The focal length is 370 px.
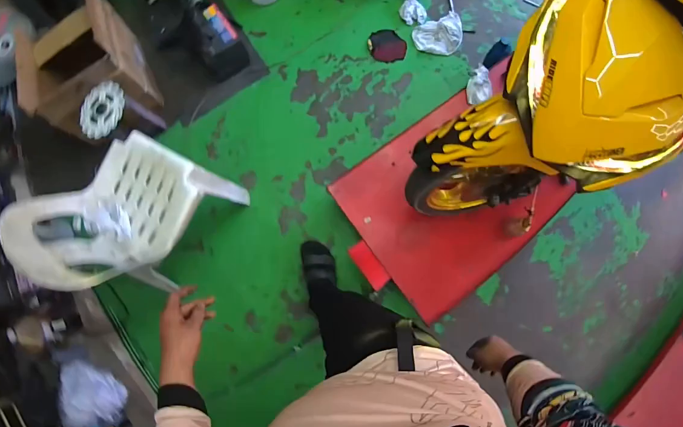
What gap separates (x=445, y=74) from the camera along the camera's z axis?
143.4cm

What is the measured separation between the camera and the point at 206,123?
1.467 m

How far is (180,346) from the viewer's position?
48.0 cm

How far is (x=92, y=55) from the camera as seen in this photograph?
4.554 ft

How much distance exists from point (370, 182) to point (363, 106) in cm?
37.0

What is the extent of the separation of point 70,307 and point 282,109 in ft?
3.970

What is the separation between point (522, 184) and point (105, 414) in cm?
153.2

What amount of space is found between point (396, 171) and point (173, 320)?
0.915 m

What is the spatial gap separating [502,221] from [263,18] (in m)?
1.334

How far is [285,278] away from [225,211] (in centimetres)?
36.1

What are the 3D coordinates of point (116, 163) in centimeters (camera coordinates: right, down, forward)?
(-71.7, -13.6, 102.7)

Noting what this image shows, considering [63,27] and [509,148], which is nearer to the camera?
[509,148]

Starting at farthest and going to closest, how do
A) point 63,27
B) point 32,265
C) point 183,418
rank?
point 63,27
point 32,265
point 183,418

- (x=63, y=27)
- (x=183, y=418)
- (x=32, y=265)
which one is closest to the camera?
(x=183, y=418)

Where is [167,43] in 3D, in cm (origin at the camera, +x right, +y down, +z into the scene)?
(-81.3, -76.9, 146.3)

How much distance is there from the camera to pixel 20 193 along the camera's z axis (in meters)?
1.220

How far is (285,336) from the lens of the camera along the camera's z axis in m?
1.311

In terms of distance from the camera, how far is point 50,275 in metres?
0.609

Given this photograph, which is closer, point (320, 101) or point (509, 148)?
point (509, 148)

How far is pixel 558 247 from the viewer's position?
4.477ft

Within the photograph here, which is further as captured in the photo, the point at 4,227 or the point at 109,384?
the point at 109,384

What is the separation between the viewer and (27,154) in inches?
53.86

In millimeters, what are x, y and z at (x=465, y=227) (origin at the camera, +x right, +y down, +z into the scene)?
(420, 56, 1217)
